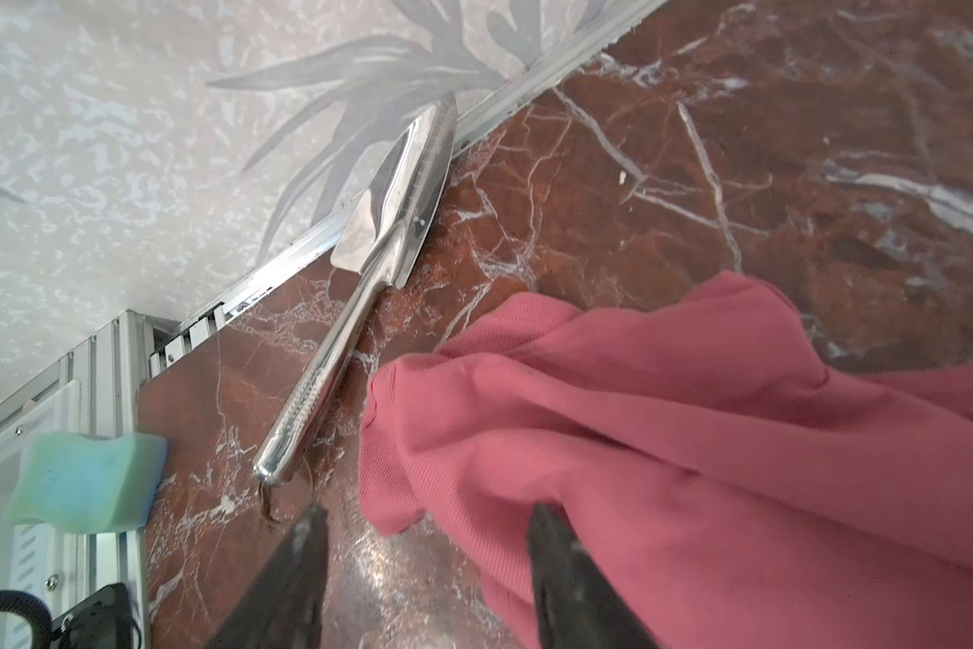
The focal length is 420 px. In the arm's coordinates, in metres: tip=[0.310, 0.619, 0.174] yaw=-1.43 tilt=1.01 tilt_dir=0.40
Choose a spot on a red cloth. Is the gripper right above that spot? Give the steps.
Red cloth: at (797, 506)
Spot straight below the gripper: (517, 522)
Offset right in the image ~ 0.105 m
Offset up in the image ~ 0.003 m
Image right, in the arm's axes = (cos(yaw), sin(yaw)) = (cos(-1.43), sin(-1.43)) = (0.140, -0.990)
Image up, in the arm's axes = (-sin(yaw), cos(yaw)) = (0.990, 0.140)
Move = offset right * image right + offset up * image up = 0.105 * (0.140, -0.990) + 0.003 * (0.990, 0.140) = (0.018, -0.104) m
Target = tip + move = (0.310, 0.619) + (0.018, -0.104) = (0.328, 0.515) m
Length of the move = sqrt(0.018**2 + (-0.104)**2) = 0.106 m
Lined up (within 0.02 m)? 0.106 >= 0.02, so no
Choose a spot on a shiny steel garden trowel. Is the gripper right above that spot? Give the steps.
Shiny steel garden trowel: at (378, 246)
Spot straight below the gripper: (517, 522)
Offset right in the image ~ -0.086 m
Offset up in the image ~ 0.169 m
Image right, in the arm's axes = (cos(yaw), sin(yaw)) = (cos(-1.43), sin(-1.43)) = (0.140, -0.990)
Image up, in the arm's axes = (-sin(yaw), cos(yaw)) = (0.990, 0.140)
Move = offset right * image right + offset up * image up = -0.086 * (0.140, -0.990) + 0.169 * (0.990, 0.140) = (0.155, 0.109) m
Target = tip + move = (0.310, 0.619) + (0.155, 0.109) = (0.465, 0.728) m
Length of the move = sqrt(0.155**2 + 0.109**2) = 0.189 m
Lined up (within 0.02 m)? 0.189 >= 0.02, so no
